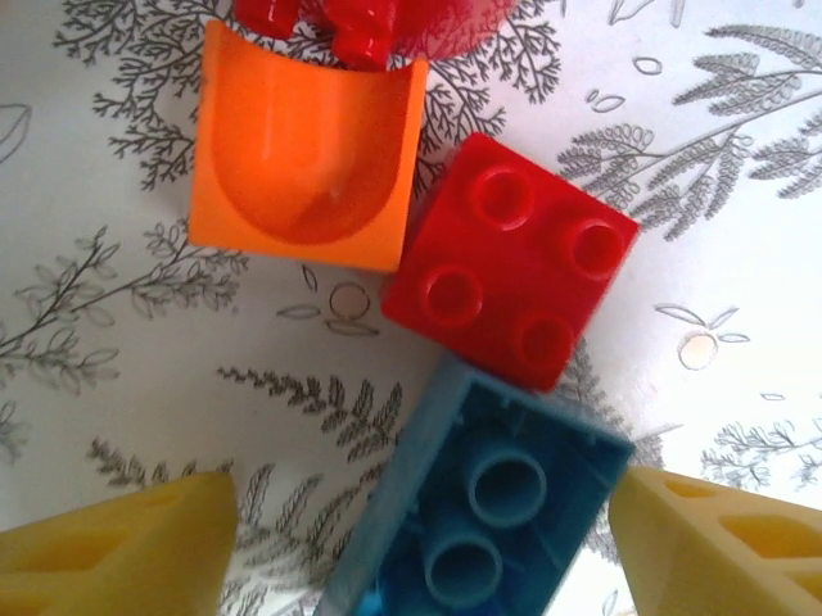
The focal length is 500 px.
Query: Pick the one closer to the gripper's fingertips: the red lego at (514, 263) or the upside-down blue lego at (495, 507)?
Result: the upside-down blue lego
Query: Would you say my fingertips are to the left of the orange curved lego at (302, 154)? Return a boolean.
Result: false
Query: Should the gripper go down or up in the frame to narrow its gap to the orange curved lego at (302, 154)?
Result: up
